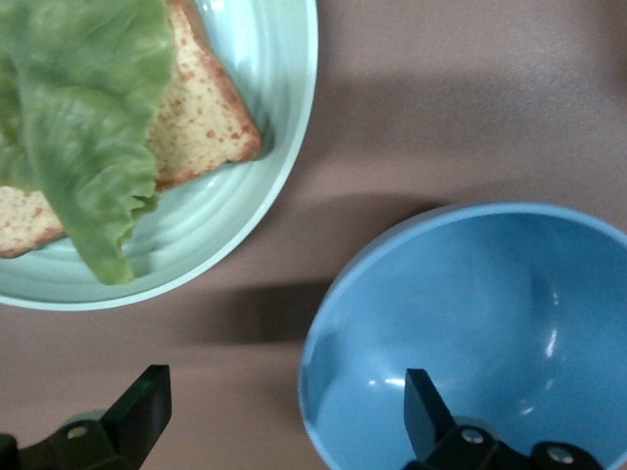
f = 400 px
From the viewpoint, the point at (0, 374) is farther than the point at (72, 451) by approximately 0.104 meters.
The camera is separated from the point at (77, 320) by 0.193 meters.
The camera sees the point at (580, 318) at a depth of 0.166 meters.
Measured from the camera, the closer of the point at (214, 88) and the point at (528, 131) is the point at (214, 88).
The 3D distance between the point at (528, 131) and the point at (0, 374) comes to 0.279 meters.
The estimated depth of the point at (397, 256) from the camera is 0.182 meters.
